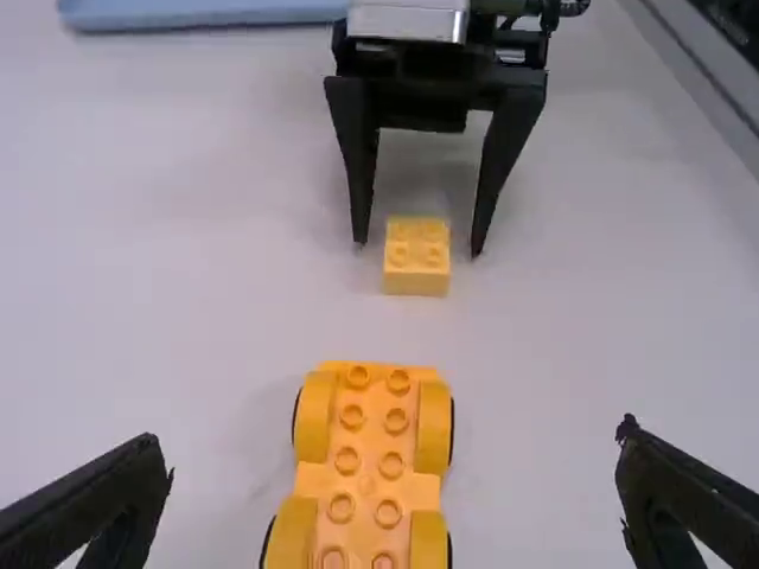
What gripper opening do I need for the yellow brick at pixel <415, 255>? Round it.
About 3 centimetres.

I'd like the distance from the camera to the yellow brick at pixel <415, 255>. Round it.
About 23 centimetres.

